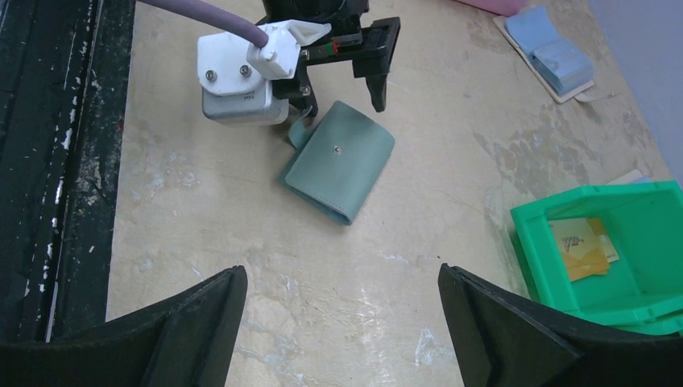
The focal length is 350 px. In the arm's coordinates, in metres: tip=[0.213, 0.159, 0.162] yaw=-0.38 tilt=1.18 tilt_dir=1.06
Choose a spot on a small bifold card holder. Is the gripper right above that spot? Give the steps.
Small bifold card holder: pixel (335, 165)
Going straight down, the gripper lands at: (285, 319)
Error right in the picture ≈ 0.031 m
Error up in the picture ≈ 0.129 m
Picture right, in the arm's axes = (cos(yaw), sin(yaw)) = (cos(-0.38), sin(-0.38)) = (0.929, -0.371)
Picture up, in the arm's axes = (-sin(yaw), cos(yaw)) = (0.371, 0.929)
Move = error right × picture right + error up × picture up = 0.031 × (0.929, -0.371) + 0.129 × (0.371, 0.929) = (0.077, 0.108) m
New position = tip + move = (0.213, 0.159) + (0.077, 0.108) = (0.290, 0.267) m
Length of the move = √(0.077² + 0.108²) = 0.133 m
Lined up (within 0.02 m)? 0.133 ≥ 0.02, so no
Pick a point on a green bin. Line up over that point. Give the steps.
Green bin: pixel (634, 211)
Going straight down, the gripper lands at: (285, 319)
Error right in the picture ≈ 0.381 m
Error up in the picture ≈ 0.119 m
Picture right, in the arm's axes = (cos(yaw), sin(yaw)) = (cos(-0.38), sin(-0.38)) = (0.929, -0.371)
Picture up, in the arm's axes = (-sin(yaw), cos(yaw)) = (0.371, 0.929)
Move = error right × picture right + error up × picture up = 0.381 × (0.929, -0.371) + 0.119 × (0.371, 0.929) = (0.398, -0.031) m
New position = tip + move = (0.213, 0.159) + (0.398, -0.031) = (0.611, 0.128) m
Length of the move = √(0.398² + (-0.031)²) = 0.399 m
Lined up before the move (within 0.02 m)? 0.399 ≥ 0.02, so no
